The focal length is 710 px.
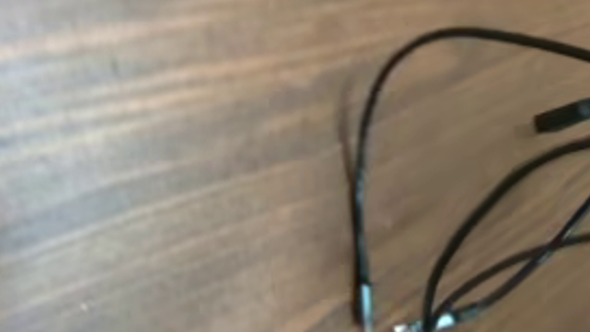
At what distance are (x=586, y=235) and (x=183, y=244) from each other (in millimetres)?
267

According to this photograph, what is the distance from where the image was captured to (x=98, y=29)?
329 millimetres

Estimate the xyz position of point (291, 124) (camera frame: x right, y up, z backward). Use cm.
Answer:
(0.0, 2.1, -36.5)

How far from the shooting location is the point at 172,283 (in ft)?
1.106

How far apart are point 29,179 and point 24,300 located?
0.164ft

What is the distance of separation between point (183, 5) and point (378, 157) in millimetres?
128

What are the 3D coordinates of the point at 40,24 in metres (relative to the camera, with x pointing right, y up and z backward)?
(-0.107, 0.061, -0.320)

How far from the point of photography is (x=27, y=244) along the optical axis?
12.35 inches

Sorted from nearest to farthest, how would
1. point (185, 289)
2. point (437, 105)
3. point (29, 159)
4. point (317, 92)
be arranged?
point (29, 159)
point (185, 289)
point (317, 92)
point (437, 105)

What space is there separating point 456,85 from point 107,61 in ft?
0.640

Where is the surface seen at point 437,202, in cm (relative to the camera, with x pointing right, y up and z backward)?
(8.2, -2.1, -39.9)

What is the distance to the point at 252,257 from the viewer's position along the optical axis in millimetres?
353

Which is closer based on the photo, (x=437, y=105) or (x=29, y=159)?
(x=29, y=159)

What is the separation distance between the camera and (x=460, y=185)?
407 mm

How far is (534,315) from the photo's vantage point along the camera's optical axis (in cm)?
42.4

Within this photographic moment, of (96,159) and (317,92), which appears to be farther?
(317,92)

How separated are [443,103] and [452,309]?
0.119 m

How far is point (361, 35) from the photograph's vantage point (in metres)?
0.384

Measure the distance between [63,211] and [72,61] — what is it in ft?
0.213

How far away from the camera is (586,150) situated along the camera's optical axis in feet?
1.484

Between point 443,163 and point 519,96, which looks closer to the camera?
point 443,163

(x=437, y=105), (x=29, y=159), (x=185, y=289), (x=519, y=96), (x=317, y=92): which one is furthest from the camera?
(x=519, y=96)

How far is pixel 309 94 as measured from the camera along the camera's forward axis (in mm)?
369
